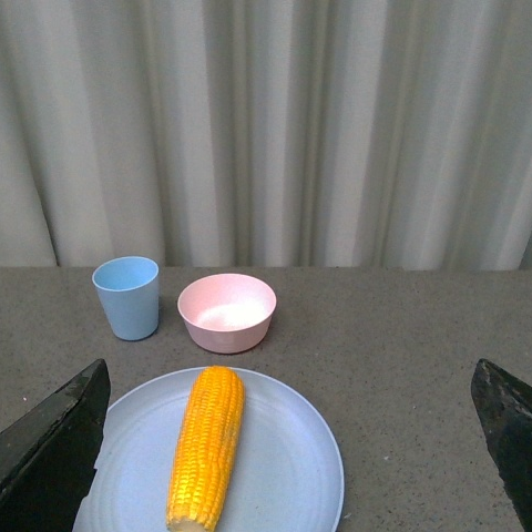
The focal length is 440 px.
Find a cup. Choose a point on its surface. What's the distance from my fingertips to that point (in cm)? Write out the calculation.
Where the fingertips would meet: at (281, 370), depth ≈ 10.0 cm
Cup: at (133, 318), depth ≈ 52.4 cm
Ahead = object depth − fingertip depth = 52.4 − 10.0 = 42.4 cm
Right of the fingertips ≈ -14.2 cm
Down from the fingertips ≈ 3.4 cm
Total distance = √(ahead² + right² + down²) = √(42.4² + (-14.2)² + 3.4²) = 44.8 cm
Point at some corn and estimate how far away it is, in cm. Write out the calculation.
Pixel: (205, 453)
Opposite edges: (178, 445), (234, 457)
Span in the image = √((234 − 178)² + (457 − 445)²) = 57 px
Real span ≈ 4.8 cm
Distance from the camera = focal length × real span / span in the image = 440 × 4.8 / 57 = 37.1 cm
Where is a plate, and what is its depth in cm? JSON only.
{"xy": [286, 488], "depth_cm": 36.8}
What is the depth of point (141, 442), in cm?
40.5
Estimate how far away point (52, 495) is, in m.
0.08
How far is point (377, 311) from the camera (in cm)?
59.7
